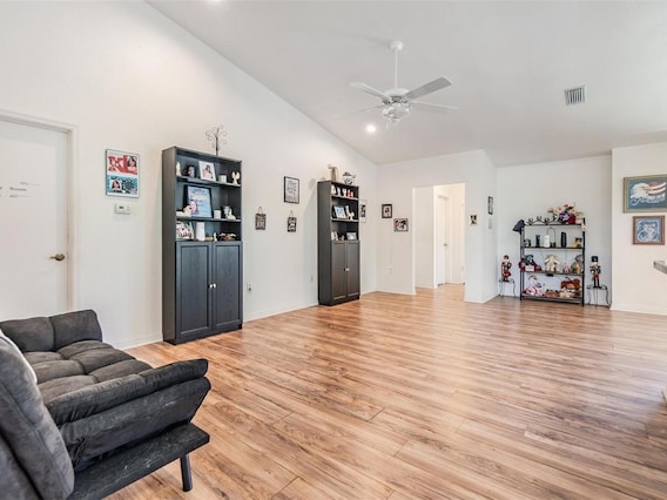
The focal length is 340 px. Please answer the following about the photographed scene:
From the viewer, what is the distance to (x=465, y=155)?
6342 mm

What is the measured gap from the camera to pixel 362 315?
5.34 m

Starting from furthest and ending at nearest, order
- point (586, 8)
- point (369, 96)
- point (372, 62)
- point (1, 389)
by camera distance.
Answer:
point (369, 96), point (372, 62), point (586, 8), point (1, 389)

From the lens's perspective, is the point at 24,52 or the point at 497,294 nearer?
the point at 24,52

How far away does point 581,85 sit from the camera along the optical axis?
3918mm

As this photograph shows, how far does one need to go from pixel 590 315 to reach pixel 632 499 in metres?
4.49

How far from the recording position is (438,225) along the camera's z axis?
8652 mm

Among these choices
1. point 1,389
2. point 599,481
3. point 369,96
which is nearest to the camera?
point 1,389

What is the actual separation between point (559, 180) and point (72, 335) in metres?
7.53

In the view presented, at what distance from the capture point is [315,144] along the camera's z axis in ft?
20.0

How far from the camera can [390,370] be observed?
10.1 feet

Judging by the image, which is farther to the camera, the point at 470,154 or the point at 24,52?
the point at 470,154

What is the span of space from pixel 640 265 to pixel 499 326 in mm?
2877

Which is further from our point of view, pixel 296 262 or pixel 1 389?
pixel 296 262

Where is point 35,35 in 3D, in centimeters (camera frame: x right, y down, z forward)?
(-271, -195, 324)

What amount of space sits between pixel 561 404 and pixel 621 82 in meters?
3.71

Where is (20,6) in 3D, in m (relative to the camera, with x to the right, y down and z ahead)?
(-2.76, -2.16, 3.15)

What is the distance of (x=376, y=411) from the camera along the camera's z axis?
7.76 ft

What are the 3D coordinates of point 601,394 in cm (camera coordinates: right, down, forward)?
(202, 109, 252)

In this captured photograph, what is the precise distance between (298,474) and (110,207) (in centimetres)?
336

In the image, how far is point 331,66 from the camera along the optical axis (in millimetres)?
4405

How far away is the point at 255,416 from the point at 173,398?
0.99 metres

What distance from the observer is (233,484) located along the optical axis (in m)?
1.70
